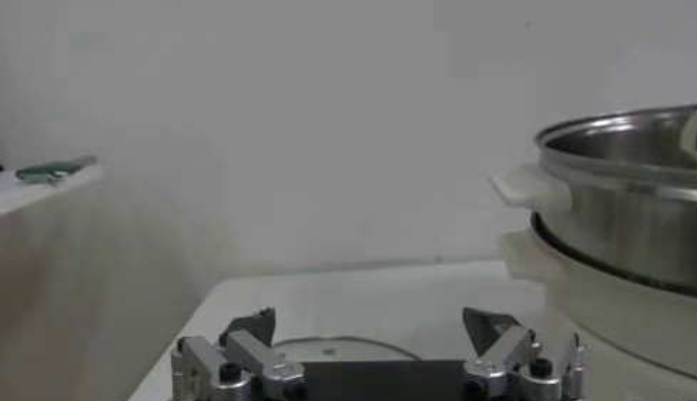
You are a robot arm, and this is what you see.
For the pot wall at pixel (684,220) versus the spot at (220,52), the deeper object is the spot at (220,52).
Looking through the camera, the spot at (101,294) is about 0.77 m away.
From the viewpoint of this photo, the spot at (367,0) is 0.62 m away.
